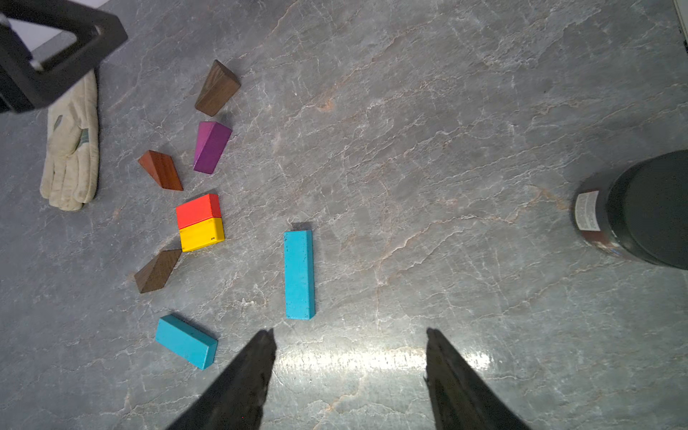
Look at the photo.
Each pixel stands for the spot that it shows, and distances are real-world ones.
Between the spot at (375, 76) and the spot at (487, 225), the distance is 189 mm.
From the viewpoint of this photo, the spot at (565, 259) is 211 mm away.
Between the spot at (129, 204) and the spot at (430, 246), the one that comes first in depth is the spot at (430, 246).
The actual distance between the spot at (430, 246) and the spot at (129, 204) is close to 442 mm.
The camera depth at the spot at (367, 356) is 255 mm.
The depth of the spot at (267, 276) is 295 mm.
